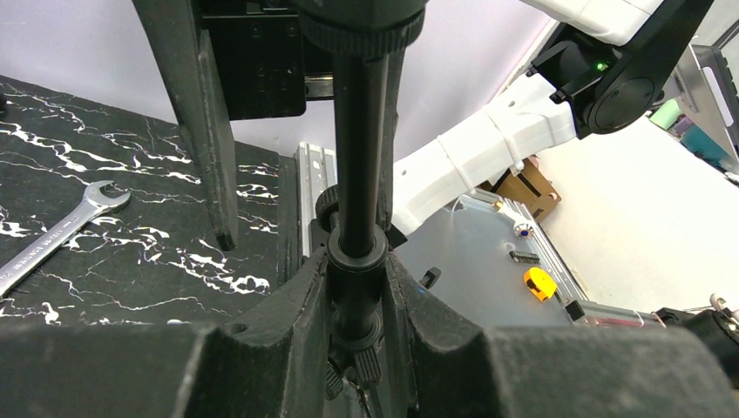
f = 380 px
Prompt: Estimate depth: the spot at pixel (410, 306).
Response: 8.8 cm

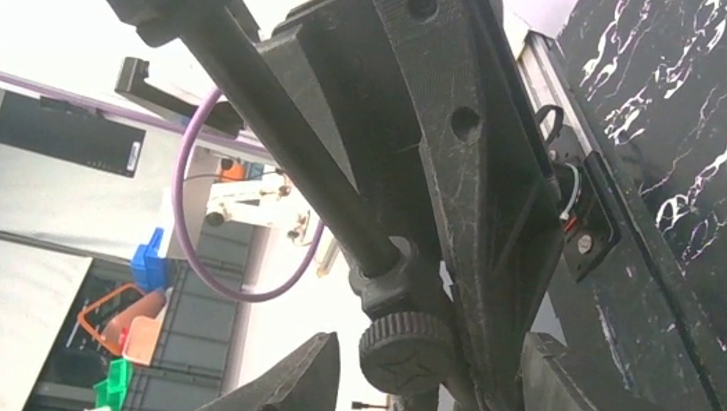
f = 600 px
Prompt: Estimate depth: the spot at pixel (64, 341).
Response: 284.0 cm

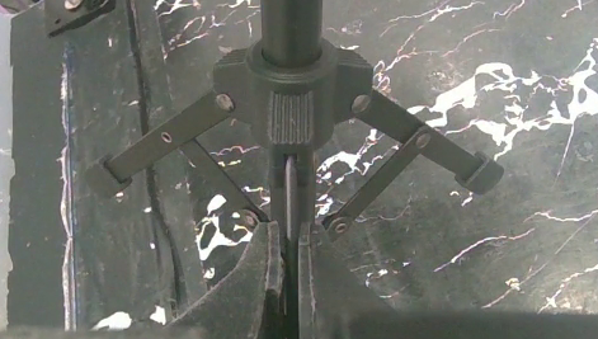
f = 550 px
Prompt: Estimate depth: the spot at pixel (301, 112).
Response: 14.2 cm

